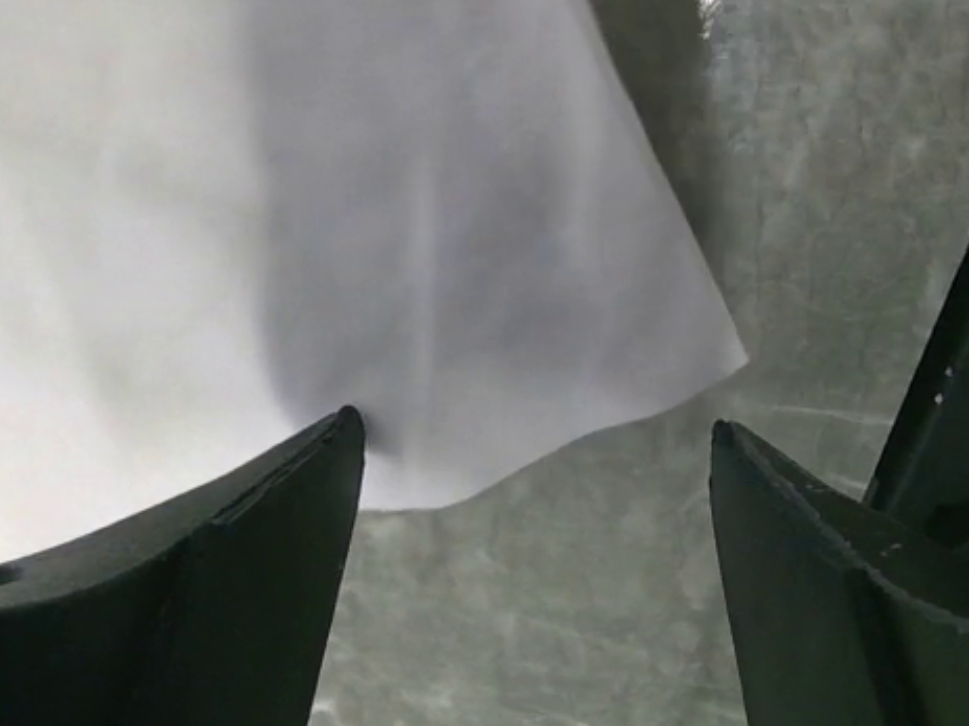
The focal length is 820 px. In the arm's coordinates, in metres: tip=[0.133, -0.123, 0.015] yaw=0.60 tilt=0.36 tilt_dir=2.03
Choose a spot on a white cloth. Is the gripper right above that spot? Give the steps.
White cloth: at (273, 145)
Spot straight below the gripper: (533, 398)
Gap right in the picture ≈ -0.041 m
Gap up in the picture ≈ 0.051 m
Picture right, in the arm's axes = (cos(yaw), sin(yaw)) = (cos(0.60), sin(0.60)) = (0.825, 0.565)
Picture up, in the arm's axes = (-sin(yaw), cos(yaw)) = (-0.565, 0.825)
Move = gap right × picture right + gap up × picture up = -0.041 × (0.825, 0.565) + 0.051 × (-0.565, 0.825) = (-0.063, 0.019) m
Goal = tip + move = (0.133, -0.123) + (-0.063, 0.019) = (0.070, -0.104) m
Length of the move = √((-0.063)² + 0.019²) = 0.066 m
Lined up (within 0.02 m)? 0.066 ≥ 0.02, so no
